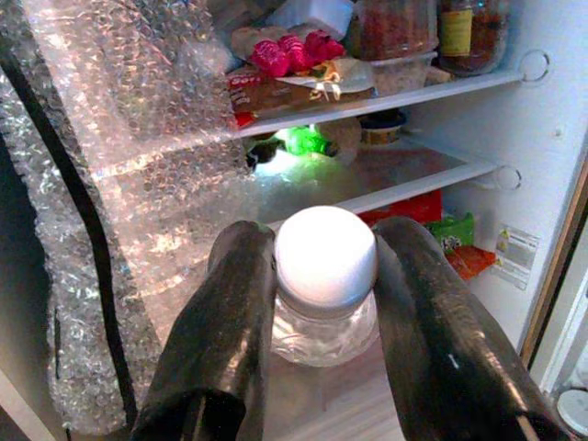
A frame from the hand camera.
Q: Measure the white lid seen at (572, 403) to the white cap seen at (325, 245), straight line. (in millimetres) Answer in JSON.
A: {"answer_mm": 798}
Q: Farther one, the white cap seen at (325, 245) or the white lid seen at (572, 403)? Answer in JSON.
A: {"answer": "white lid"}
Q: Width across the white cap seen at (325, 245), please. (in millimetres) Answer in JSON.
A: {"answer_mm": 23}
